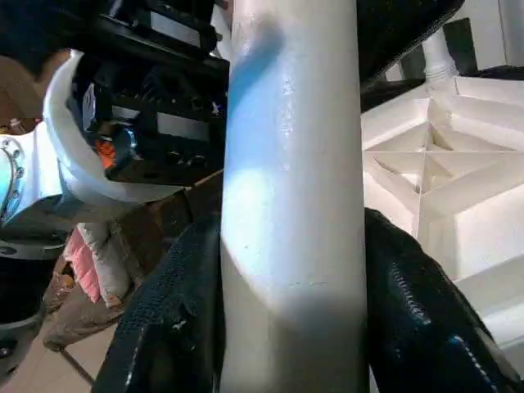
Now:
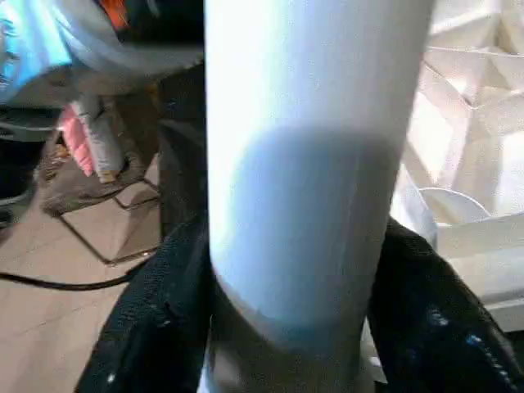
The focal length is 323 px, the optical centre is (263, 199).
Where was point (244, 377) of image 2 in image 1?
out of view
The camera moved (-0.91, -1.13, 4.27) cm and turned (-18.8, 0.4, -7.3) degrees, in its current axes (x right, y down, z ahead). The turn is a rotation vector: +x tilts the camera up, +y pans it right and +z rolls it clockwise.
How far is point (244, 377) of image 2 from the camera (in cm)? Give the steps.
Same point in image 1: out of view, so can't triangulate
Depth by eye ≈ 7.8 cm
